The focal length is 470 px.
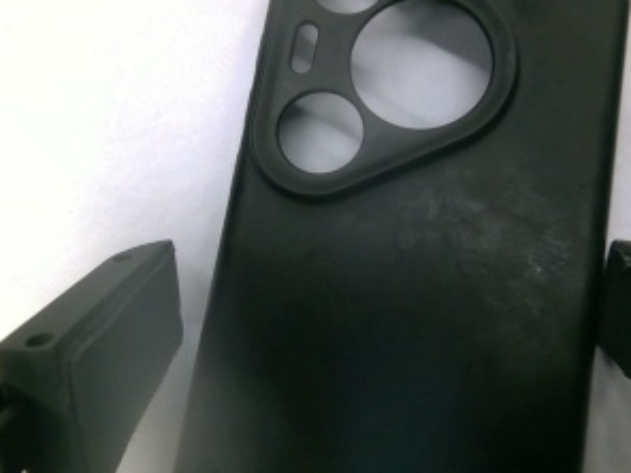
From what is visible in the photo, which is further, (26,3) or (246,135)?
(26,3)

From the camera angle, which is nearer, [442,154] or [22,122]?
[442,154]

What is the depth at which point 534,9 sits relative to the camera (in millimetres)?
84

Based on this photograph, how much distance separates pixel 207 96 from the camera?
117 mm

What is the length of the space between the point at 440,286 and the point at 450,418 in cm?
2.3

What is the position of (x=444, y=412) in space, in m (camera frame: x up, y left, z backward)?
(-0.031, -0.023, -0.081)

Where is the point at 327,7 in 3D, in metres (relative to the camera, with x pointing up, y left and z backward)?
(0.049, -0.003, -0.098)

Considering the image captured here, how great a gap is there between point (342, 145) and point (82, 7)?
0.281 feet

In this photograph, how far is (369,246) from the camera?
3.33 inches

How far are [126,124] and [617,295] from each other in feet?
0.38

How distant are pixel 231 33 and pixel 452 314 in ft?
0.29

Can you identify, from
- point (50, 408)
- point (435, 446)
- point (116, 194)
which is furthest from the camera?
point (116, 194)

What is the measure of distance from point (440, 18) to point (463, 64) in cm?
1.1

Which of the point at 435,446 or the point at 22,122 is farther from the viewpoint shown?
the point at 22,122

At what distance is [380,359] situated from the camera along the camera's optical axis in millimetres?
83

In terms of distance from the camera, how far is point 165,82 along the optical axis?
0.392ft

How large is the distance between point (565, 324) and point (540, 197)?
0.02 metres

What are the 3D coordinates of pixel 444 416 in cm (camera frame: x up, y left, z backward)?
(-3.2, -2.3, -8.1)

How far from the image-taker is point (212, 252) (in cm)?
11.2

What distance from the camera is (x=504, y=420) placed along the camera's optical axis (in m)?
0.08

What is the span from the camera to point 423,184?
0.08 m

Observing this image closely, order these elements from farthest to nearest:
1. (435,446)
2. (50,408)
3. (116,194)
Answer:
(116,194) → (435,446) → (50,408)

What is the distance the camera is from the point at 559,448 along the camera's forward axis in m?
0.08
